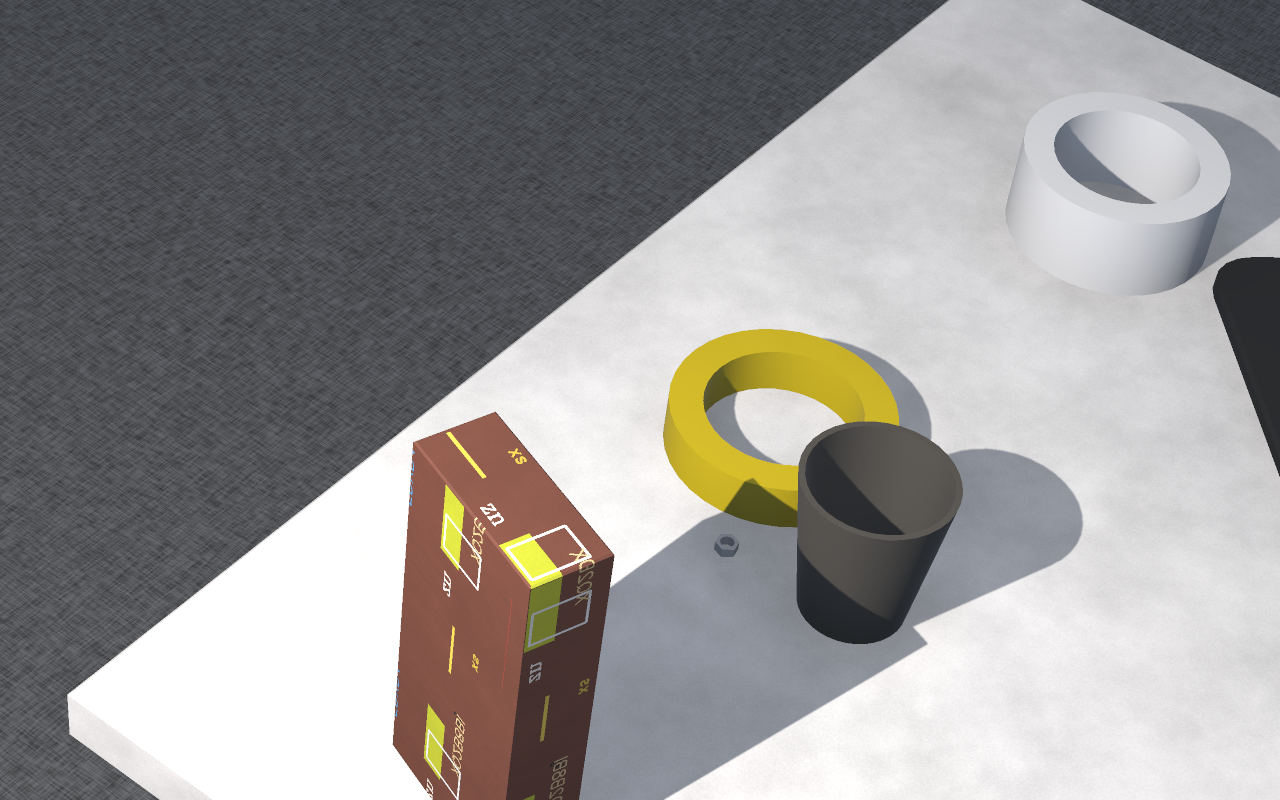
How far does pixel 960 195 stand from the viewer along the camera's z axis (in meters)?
1.436

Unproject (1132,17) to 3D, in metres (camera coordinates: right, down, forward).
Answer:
(0.553, -0.430, 3.061)

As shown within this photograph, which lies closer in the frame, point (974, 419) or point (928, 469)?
point (928, 469)

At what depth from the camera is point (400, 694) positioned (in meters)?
1.104

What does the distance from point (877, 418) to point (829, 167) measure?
216mm

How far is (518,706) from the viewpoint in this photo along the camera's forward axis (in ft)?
3.304

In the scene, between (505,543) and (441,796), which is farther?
(441,796)

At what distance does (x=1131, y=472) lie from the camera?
1297 mm

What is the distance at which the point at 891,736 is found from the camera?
116.3cm

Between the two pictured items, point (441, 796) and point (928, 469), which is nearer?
point (441, 796)

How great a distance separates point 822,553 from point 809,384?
162 mm

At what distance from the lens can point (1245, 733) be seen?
1.186 m

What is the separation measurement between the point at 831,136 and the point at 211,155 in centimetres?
136.6

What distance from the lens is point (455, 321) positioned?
2577 millimetres

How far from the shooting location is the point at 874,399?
1280mm

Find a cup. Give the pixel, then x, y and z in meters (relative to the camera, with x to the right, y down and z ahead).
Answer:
(876, 498), at (0.105, 0.044, 1.209)

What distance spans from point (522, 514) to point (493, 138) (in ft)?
5.989

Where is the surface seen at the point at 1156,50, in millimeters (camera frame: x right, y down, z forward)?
(294, -199, 1551)
